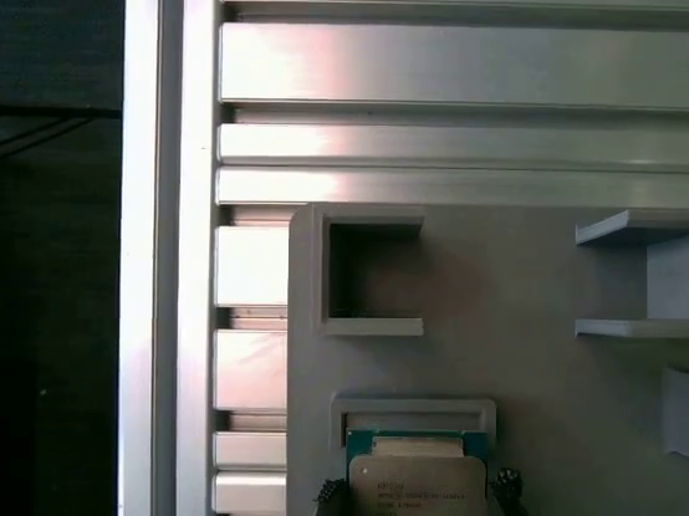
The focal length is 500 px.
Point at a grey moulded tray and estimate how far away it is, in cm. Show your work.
Location: (684, 248)
Endpoints: (654, 210), (654, 337)
Size in pixels = 337 - 210 = 127 px
True size ≈ 3.8 cm
Depth = focal length · true size / size in pixels = 500 · 3.8 / 127 = 15.0 cm
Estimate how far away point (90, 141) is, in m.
1.030
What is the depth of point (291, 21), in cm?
19.3
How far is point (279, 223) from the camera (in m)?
0.193
